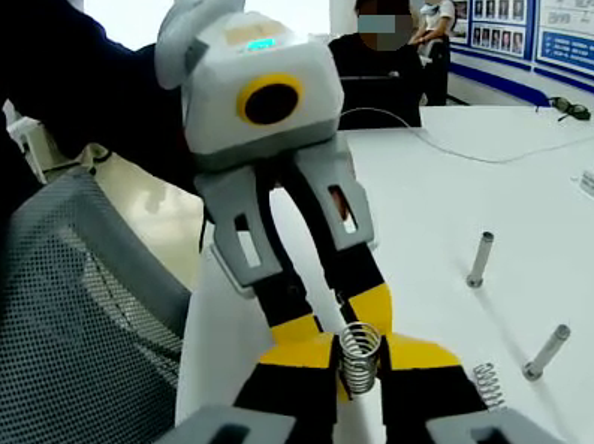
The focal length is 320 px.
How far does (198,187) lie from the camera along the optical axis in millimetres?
154

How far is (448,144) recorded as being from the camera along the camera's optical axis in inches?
21.55

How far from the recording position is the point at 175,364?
0.257 m

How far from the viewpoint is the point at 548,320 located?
0.675 ft

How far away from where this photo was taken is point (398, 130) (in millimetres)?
625

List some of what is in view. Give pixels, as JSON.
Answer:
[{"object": "spring", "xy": [359, 356]}]

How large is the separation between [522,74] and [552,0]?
0.835m

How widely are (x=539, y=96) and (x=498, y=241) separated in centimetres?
278.0

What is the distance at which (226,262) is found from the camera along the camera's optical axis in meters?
0.143

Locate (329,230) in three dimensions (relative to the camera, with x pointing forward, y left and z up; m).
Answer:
(0.150, -0.016, -0.004)

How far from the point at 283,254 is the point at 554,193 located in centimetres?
44.7

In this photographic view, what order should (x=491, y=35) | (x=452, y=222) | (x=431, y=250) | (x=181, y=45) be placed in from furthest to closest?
(x=491, y=35)
(x=452, y=222)
(x=431, y=250)
(x=181, y=45)

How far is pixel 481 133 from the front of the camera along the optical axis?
0.582 meters

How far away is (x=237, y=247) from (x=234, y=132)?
52mm

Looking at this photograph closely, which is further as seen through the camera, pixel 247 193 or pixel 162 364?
pixel 162 364

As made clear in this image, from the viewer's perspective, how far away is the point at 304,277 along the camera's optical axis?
1.011 ft

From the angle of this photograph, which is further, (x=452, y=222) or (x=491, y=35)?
(x=491, y=35)

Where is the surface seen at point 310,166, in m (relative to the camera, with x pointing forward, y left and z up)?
(0.158, -0.007, 0.028)
